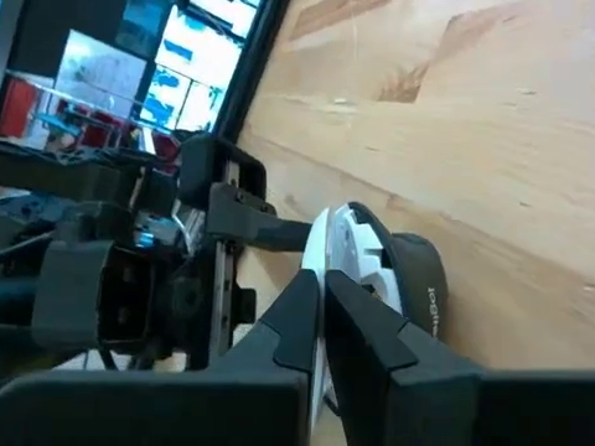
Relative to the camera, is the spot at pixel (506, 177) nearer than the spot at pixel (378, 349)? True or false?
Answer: false
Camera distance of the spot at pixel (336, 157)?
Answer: 29.0 cm from the camera.
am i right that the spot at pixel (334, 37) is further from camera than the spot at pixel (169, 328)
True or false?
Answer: true
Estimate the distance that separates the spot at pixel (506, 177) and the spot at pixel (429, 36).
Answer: I'd say 11.8 cm.
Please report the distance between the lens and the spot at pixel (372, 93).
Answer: It's roughly 27.4 cm from the lens.
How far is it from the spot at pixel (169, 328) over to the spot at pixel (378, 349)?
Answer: approx 18.5 cm
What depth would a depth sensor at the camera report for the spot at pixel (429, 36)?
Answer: Looks like 23.4 cm.
